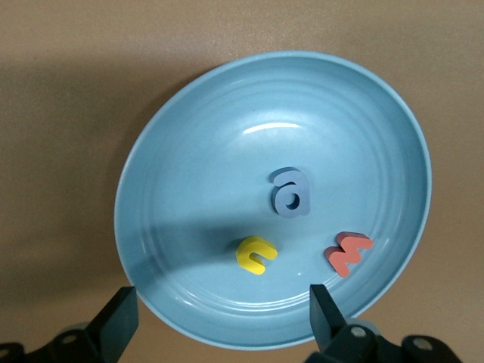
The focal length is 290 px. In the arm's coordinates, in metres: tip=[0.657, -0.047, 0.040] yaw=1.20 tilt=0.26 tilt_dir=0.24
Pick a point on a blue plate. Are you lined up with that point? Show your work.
Blue plate: at (311, 113)
Spot straight below the gripper: (218, 253)
Error right in the picture ≈ 0.061 m
Error up in the picture ≈ 0.091 m
Picture right, in the arm's axes = (cos(yaw), sin(yaw)) = (cos(1.20), sin(1.20)) = (0.362, 0.932)
Picture up, in the arm's axes = (-sin(yaw), cos(yaw)) = (-0.932, 0.362)
Move = error right · picture right + error up · picture up = 0.061 · (0.362, 0.932) + 0.091 · (-0.932, 0.362) = (-0.063, 0.090) m
Target = tip + move = (0.657, -0.047) + (-0.063, 0.090) = (0.594, 0.043) m
Length of the move = √((-0.063)² + 0.090²) = 0.110 m
Lined up (within 0.02 m)? 0.110 ≥ 0.02, so no
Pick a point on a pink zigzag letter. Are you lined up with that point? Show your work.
Pink zigzag letter: at (343, 255)
Spot straight below the gripper: (218, 253)
Error right in the picture ≈ 0.090 m
Error up in the picture ≈ -0.010 m
Picture right, in the arm's axes = (cos(yaw), sin(yaw)) = (cos(1.20), sin(1.20)) = (0.362, 0.932)
Picture up, in the arm's axes = (-sin(yaw), cos(yaw)) = (-0.932, 0.362)
Move = error right · picture right + error up · picture up = 0.090 · (0.362, 0.932) + (-0.010) · (-0.932, 0.362) = (0.042, 0.080) m
Target = tip + move = (0.657, -0.047) + (0.042, 0.080) = (0.699, 0.033) m
Length of the move = √(0.042² + 0.080²) = 0.090 m
Lined up (within 0.02 m)? 0.090 ≥ 0.02, so no
